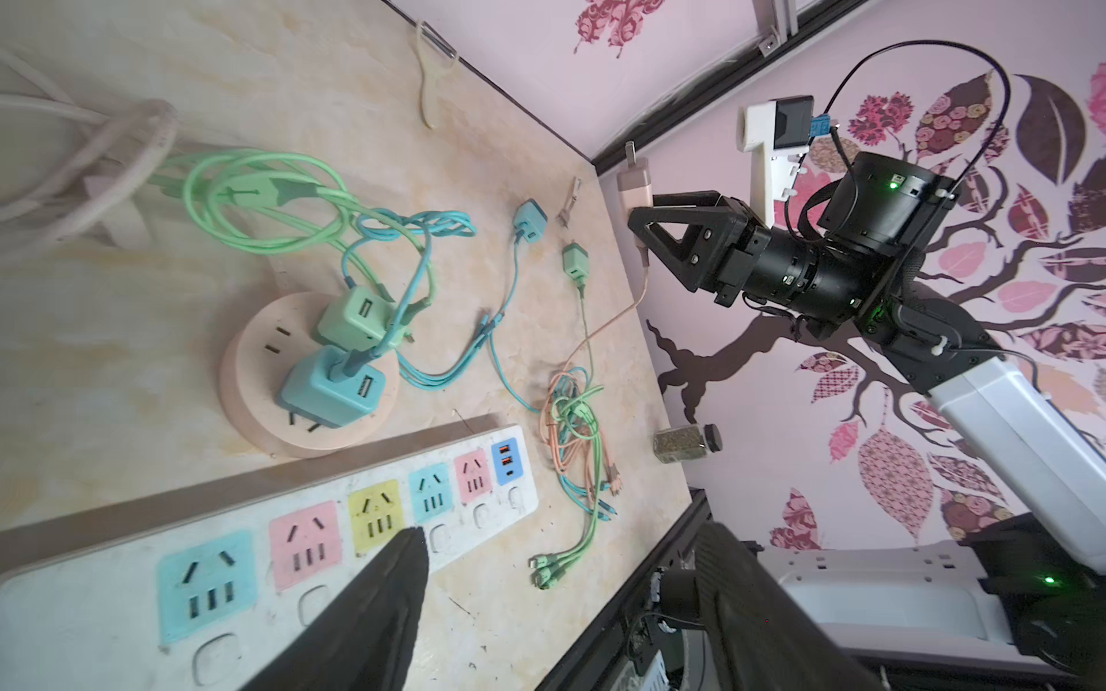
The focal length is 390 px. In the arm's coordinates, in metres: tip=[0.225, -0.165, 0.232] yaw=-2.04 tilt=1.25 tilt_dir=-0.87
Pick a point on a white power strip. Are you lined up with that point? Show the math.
White power strip: at (178, 608)
Where the gripper would land if lowered straight down: (260, 584)
Error right in the picture ≈ -0.029 m
Error up in the picture ≈ -0.009 m
Picture right, in the arm's axes = (cos(yaw), sin(yaw)) = (cos(-2.04), sin(-2.04)) = (-0.452, -0.892)
Picture up, in the arm's axes = (-sin(yaw), cos(yaw)) = (0.892, -0.452)
Move = error right · picture right + error up · picture up = -0.029 · (-0.452, -0.892) + (-0.009) · (0.892, -0.452) = (0.005, 0.030) m
Target = tip + move = (0.225, -0.165) + (0.005, 0.030) = (0.230, -0.135) m
Distance to move = √(0.005² + 0.030²) = 0.030 m
Lined up (within 0.02 m)? 0.030 ≥ 0.02, so no
